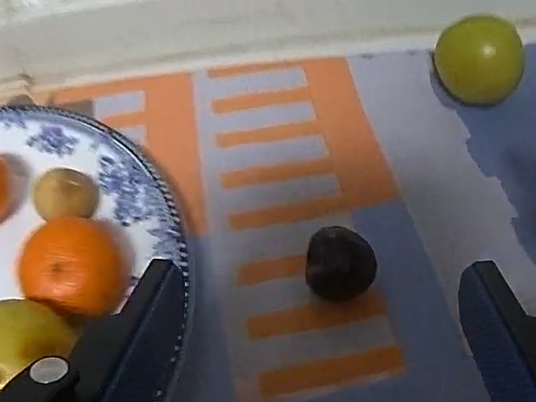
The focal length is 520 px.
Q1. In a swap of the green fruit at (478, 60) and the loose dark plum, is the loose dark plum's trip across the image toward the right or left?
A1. right

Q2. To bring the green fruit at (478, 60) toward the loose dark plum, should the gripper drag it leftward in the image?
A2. yes

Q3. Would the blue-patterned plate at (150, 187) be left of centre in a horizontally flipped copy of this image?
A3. no

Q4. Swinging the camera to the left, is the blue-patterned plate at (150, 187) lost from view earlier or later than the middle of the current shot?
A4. later

